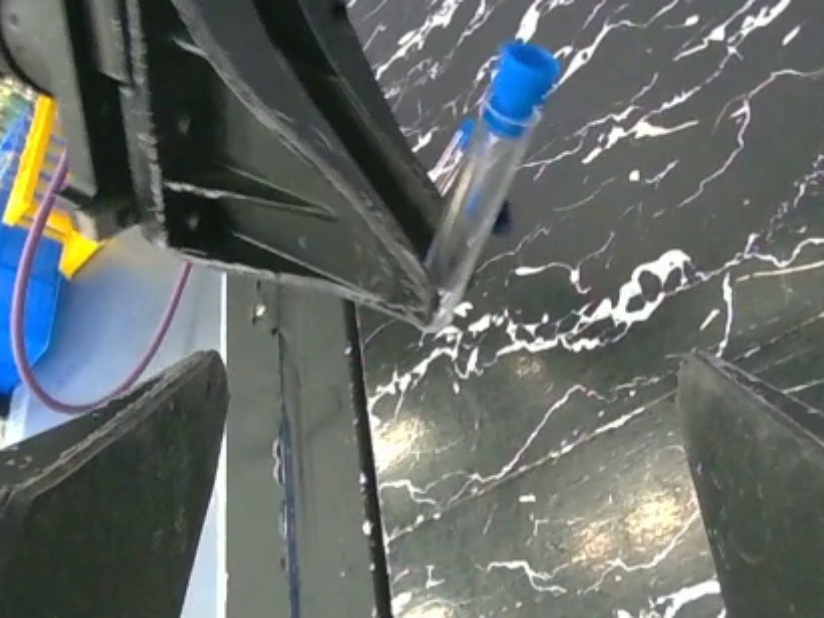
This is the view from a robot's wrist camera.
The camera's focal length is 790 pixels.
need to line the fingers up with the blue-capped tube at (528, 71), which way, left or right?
Right
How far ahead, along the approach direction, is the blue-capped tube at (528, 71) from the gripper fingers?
Roughly 5.4 cm
